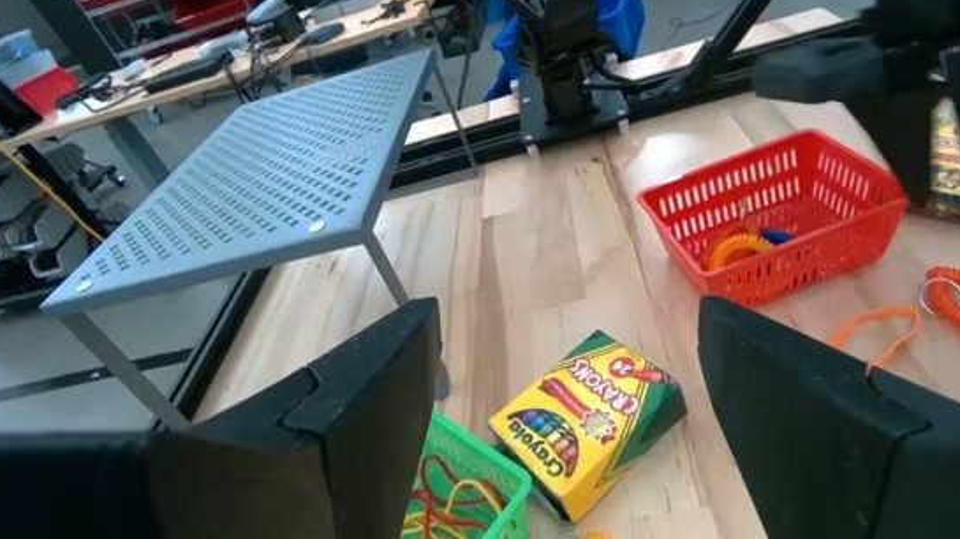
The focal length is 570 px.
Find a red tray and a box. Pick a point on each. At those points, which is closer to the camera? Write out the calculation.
Red tray: pixel (811, 189), depth ≈ 45.7 cm
Box: pixel (592, 414), depth ≈ 33.3 cm
Comparison: 33.3 < 45.7
Closer to the camera: box
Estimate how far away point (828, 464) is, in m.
0.069
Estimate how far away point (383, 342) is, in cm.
8.4
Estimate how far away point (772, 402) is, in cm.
8.1
